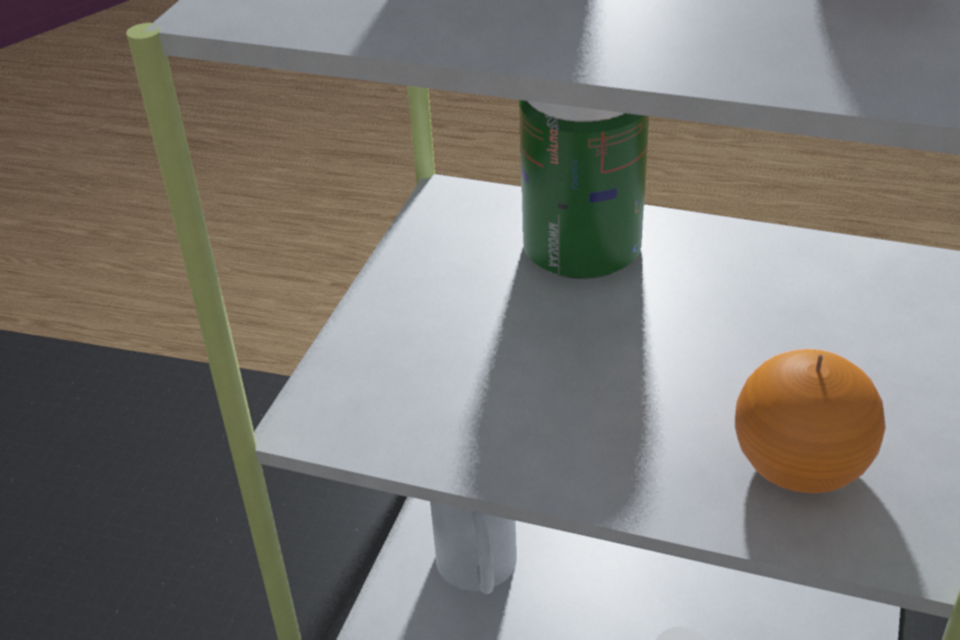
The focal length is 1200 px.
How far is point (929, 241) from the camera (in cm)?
247.2
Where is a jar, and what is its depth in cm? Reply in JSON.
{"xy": [582, 188], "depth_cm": 76.7}
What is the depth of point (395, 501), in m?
1.043
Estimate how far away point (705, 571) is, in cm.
95.7
